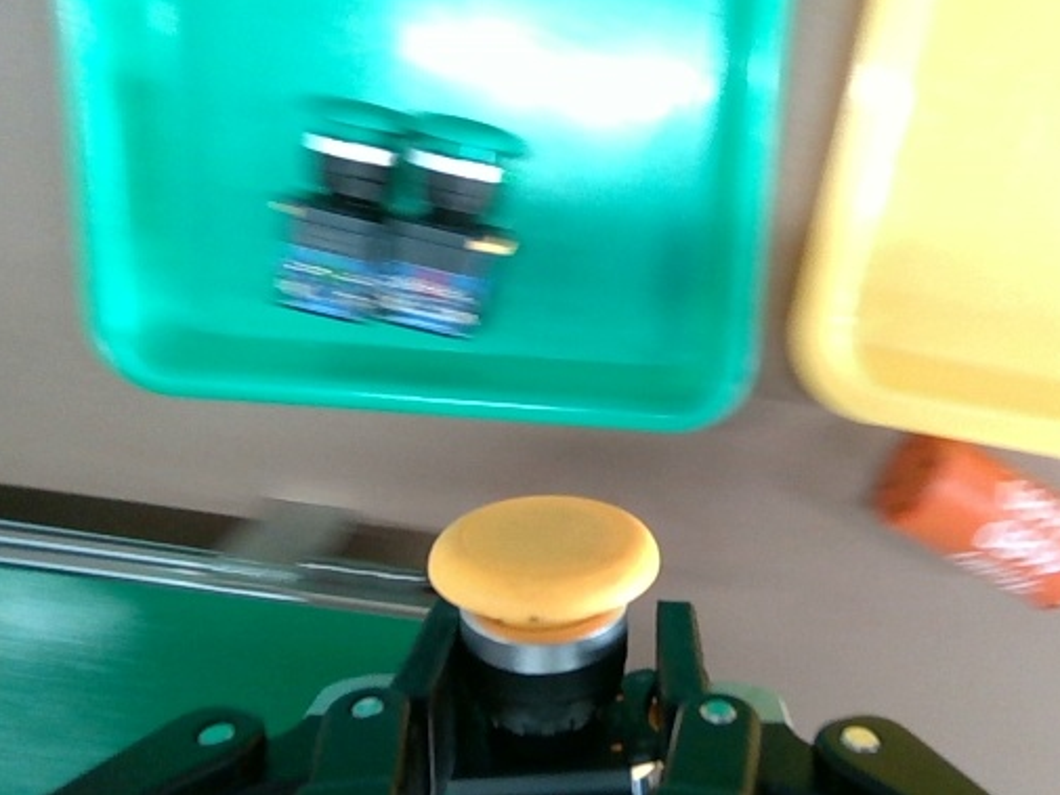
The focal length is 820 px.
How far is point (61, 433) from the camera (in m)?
0.346
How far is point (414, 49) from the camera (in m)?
0.307
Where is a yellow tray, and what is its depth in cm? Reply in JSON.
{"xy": [1048, 261], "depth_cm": 32.4}
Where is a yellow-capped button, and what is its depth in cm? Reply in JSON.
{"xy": [536, 565], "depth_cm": 14.0}
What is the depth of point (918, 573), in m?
0.362
